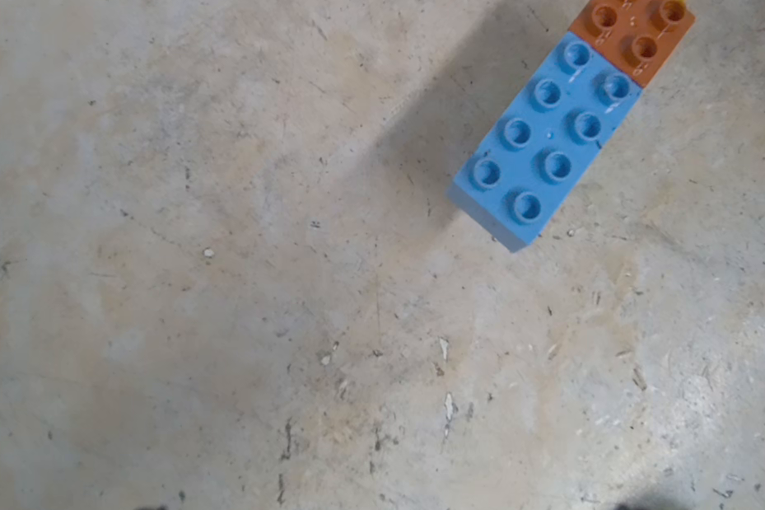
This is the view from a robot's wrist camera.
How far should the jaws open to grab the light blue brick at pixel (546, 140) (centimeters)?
~3.1 centimeters.
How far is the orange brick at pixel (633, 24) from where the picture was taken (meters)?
~0.184 meters.
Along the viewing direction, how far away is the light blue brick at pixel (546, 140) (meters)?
~0.176 meters.
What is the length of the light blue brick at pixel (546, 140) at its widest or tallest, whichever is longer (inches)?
~2.6 inches.
